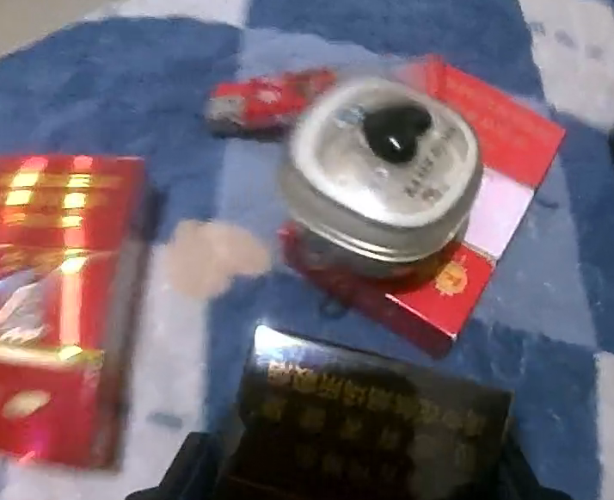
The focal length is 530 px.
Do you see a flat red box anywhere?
Yes.
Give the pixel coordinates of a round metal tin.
column 382, row 173
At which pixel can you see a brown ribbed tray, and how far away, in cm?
This photo doesn't show any brown ribbed tray.
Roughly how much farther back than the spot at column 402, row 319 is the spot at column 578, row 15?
Roughly 8.9 cm farther from the camera.
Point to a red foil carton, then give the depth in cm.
column 42, row 302, 12.3 cm
